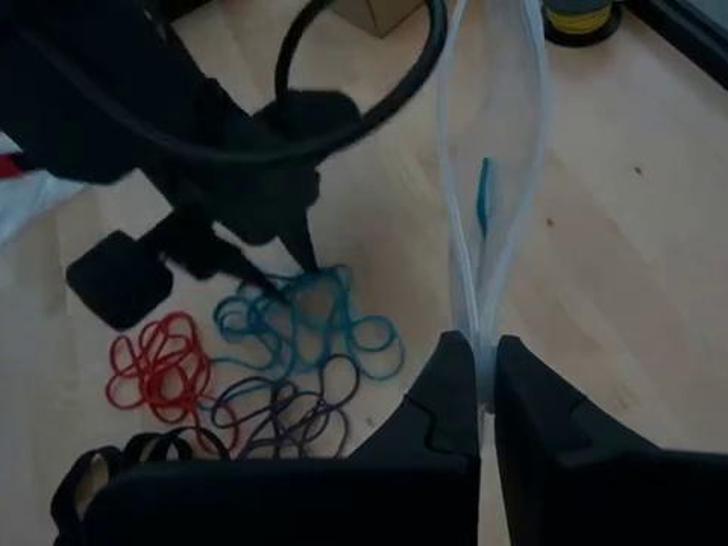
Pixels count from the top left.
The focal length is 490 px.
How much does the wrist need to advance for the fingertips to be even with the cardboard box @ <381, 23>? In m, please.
0.386 metres
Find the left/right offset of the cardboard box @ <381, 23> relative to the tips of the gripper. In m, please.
Left by 0.052 metres
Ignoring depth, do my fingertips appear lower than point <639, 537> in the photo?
No
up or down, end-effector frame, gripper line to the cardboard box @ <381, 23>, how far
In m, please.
Up by 0.111 metres
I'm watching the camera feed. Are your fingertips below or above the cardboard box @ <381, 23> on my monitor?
Below
